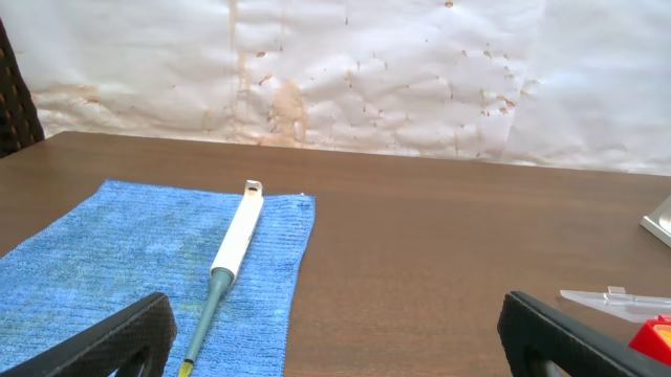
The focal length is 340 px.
How much distance separates the camera from point (409,128)?
The distance between the lens and point (409,128) is 23.7 in.
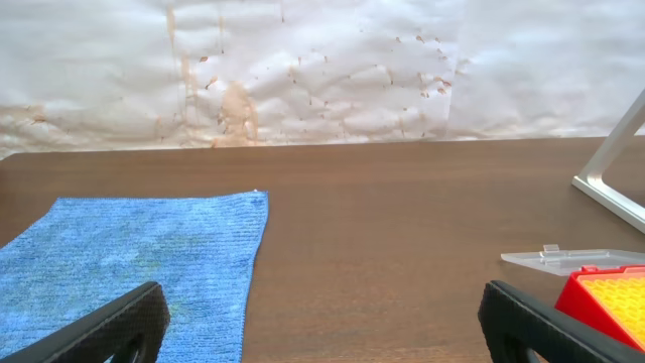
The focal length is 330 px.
How much distance separates the camera from point (444,127)?
The distance between the lens and point (444,127) is 24.5 in.
